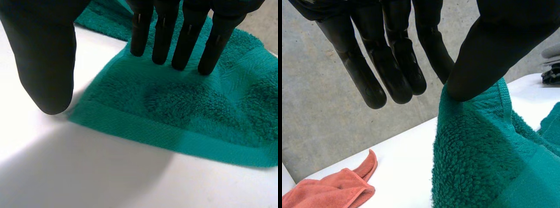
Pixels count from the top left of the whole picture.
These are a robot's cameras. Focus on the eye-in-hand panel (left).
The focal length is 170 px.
Query: How far is the spot at x=270, y=31 away from the spot at x=258, y=31? Use cm. Use a full sentence.
Result: The distance separating the spot at x=270, y=31 and the spot at x=258, y=31 is roughly 3.2cm.
Query: Tell me the distance from the viewpoint to the spot at x=259, y=29. Use cm. Use a full sentence.
Result: In this image, the depth of the spot at x=259, y=29 is roughly 57.5cm.
Query: depth from camera for the spot at x=258, y=31
Use cm. Use a full sentence.
Result: The spot at x=258, y=31 has a depth from the camera of 57.6cm.
Query: What's the camera's distance to the spot at x=260, y=35? Use cm. Use a full sentence.
Result: The spot at x=260, y=35 appears at a camera distance of 57.7cm.
Query: What depth does the camera see the spot at x=270, y=31 at? Use cm. Use a full sentence.
Result: The distance from the camera to the spot at x=270, y=31 is 56.0cm.
Query: Estimate the true distance between the spot at x=260, y=35 and the spot at x=259, y=29. Use cm. Use a full sentence.
Result: Going straight from the spot at x=260, y=35 to the spot at x=259, y=29 covers 2.1cm.
